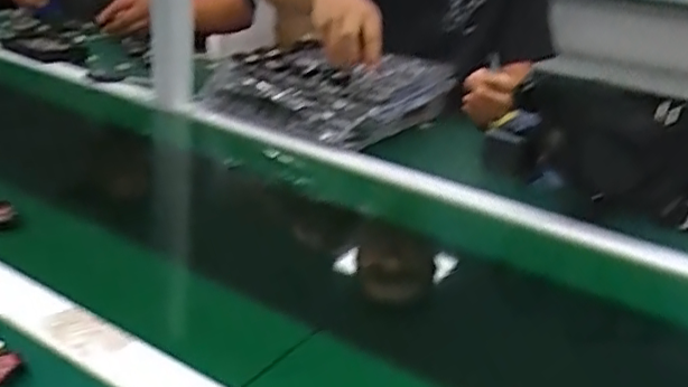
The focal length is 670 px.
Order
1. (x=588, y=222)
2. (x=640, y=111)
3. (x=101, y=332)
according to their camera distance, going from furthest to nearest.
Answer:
(x=588, y=222), (x=640, y=111), (x=101, y=332)

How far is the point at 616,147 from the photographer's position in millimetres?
700

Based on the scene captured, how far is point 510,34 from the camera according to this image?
128.1cm

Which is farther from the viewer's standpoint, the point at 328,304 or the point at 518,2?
the point at 328,304

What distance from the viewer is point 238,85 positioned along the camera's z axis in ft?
3.00

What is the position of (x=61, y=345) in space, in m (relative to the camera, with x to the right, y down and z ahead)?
(-0.196, 0.105, 0.464)

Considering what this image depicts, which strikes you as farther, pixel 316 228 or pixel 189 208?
pixel 189 208

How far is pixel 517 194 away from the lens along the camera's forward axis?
0.83 m

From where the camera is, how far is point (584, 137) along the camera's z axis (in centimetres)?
70.2

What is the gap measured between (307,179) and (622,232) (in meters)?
0.41

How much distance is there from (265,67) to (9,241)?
0.43 metres

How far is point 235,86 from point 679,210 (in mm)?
570

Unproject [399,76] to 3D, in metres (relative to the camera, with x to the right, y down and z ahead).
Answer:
(0.081, -0.170, 0.973)

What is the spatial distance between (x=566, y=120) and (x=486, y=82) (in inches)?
12.27

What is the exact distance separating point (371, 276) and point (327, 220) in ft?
1.78

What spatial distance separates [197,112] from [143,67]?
12.86 inches

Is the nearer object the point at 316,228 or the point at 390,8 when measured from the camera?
the point at 316,228

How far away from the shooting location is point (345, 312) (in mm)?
1536

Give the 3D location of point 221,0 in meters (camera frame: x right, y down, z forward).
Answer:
(-0.248, -0.390, 1.353)

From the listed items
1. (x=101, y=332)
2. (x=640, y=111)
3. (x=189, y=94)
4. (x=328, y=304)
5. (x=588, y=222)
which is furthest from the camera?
(x=328, y=304)

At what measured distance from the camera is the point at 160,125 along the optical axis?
1.02 metres

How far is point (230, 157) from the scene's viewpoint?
100.8cm

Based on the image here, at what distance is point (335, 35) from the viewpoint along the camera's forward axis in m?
0.83
